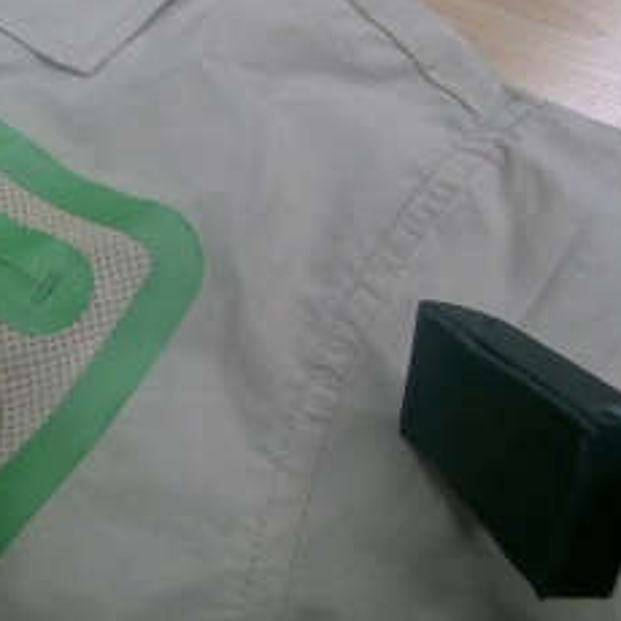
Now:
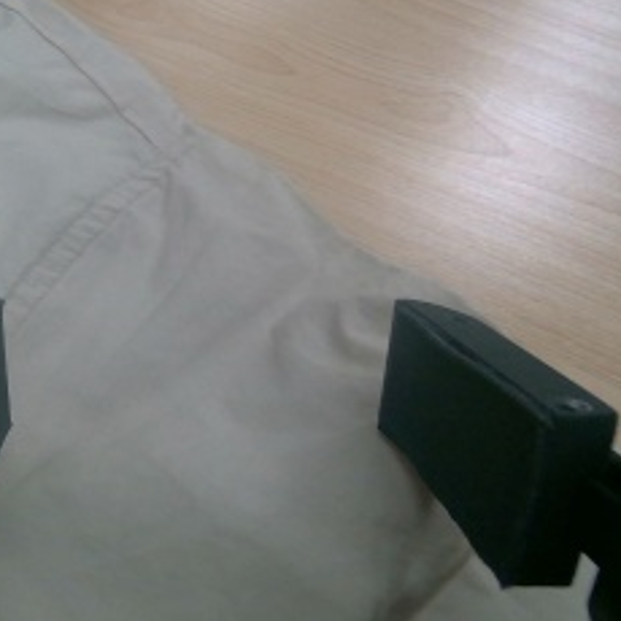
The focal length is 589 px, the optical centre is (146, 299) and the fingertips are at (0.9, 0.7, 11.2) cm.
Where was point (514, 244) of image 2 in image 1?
out of view
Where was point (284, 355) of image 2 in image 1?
out of view
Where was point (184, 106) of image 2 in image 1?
[495, 69]
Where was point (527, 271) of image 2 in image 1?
out of view
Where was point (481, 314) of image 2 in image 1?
out of view
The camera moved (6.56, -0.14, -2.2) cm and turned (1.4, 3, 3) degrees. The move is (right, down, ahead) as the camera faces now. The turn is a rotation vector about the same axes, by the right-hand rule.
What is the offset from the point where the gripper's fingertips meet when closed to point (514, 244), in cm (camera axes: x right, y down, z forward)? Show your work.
Same point in image 1: out of view, so can't triangulate
Depth by eye ≈ 15.0 cm
Right of the camera = (x − centre x) × depth / focal length = (514 − 146) × 15.0 / 589 = 9.4 cm
Down from the camera = (y − centre y) × depth / focal length = (244 − 299) × 15.0 / 589 = -1.4 cm
Offset = (right, down, depth) − fingertips = (9.4, -1.4, 15.0) − (0.9, 0.7, 11.2) = (8.5, -2.1, 3.8) cm
Between the fingers? no
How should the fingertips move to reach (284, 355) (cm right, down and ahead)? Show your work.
Same point in image 1: out of view, so can't triangulate
Depth by eye ≈ 13.2 cm
Right of the camera = (x − centre x) × depth / focal length = (284 − 146) × 13.2 / 589 = 3.1 cm
Down from the camera = (y − centre y) × depth / focal length = (355 − 299) × 13.2 / 589 = 1.3 cm
Offset = (right, down, depth) − fingertips = (3.1, 1.3, 13.2) − (0.9, 0.7, 11.2) = (2.2, 0.6, 2.0) cm
Between the fingers? no
